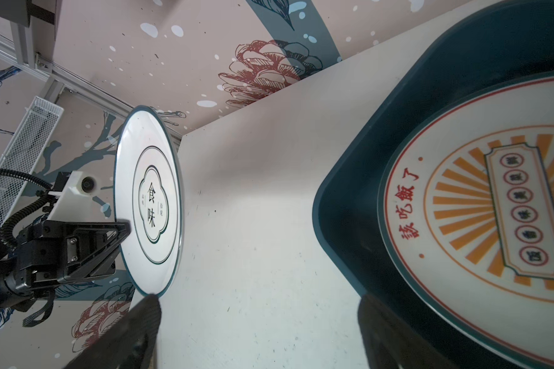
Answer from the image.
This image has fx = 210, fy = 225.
To reach the white plate at pixel (147, 198) from the image centre, should the gripper move away from or towards the image's right edge?
Answer:
away from
If the camera were level and pointing due south, would the white plate at pixel (147, 198) be toward the east or west?
Answer:
east
